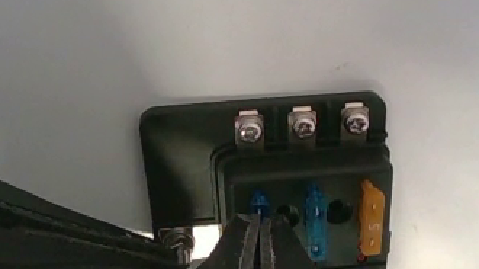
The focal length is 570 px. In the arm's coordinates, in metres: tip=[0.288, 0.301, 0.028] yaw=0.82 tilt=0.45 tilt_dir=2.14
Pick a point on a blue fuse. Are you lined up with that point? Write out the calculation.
Blue fuse: pixel (317, 239)
Going straight down, the gripper lands at: (244, 209)
Gap right in the picture ≈ 0.020 m
Gap up in the picture ≈ -0.008 m
Picture right, in the arm's axes = (cos(yaw), sin(yaw)) = (cos(0.82), sin(0.82)) = (0.682, 0.731)
Picture up, in the arm's axes = (-sin(yaw), cos(yaw)) = (-0.731, 0.682)
Move = gap right × picture right + gap up × picture up = 0.020 × (0.682, 0.731) + (-0.008) × (-0.731, 0.682) = (0.019, 0.009) m
Goal = tip + move = (0.288, 0.301) + (0.019, 0.009) = (0.307, 0.310) m
Length of the move = √(0.019² + 0.009²) = 0.021 m
Lined up (within 0.02 m)? 0.021 ≥ 0.02, so no
